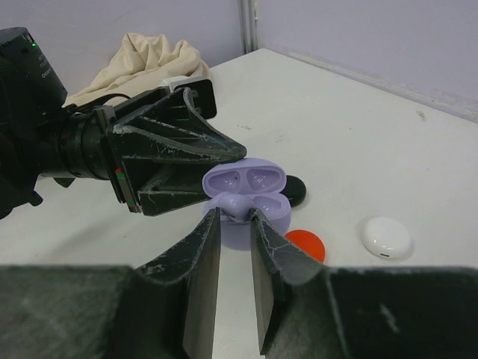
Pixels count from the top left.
<question>which way sideways does the white case at 386,237 need to go in the picture to line up with the gripper?</question>
<answer>left</answer>
<question>Which way — left or right — should the gripper slide to avoid the black disc at 296,191?</question>
<answer>left</answer>
<question>Horizontal direction for moving the white case at 386,237 to the lilac earbud at 239,207? (left/right)</question>
<answer>left</answer>
<question>The black disc at 296,191 is fixed in place. Closer to the camera or farther from it: which way does the lilac earbud at 239,207 have to go to reach it?</question>
<answer>farther</answer>
<question>Against the lilac case at 248,179, is the white case at 386,237 farther from or nearer to the camera? Reply farther or closer.</question>
<answer>farther</answer>
<question>To reach the white case at 386,237 in this image, which way should the lilac case at 248,179 go vertically?</question>
<answer>down</answer>
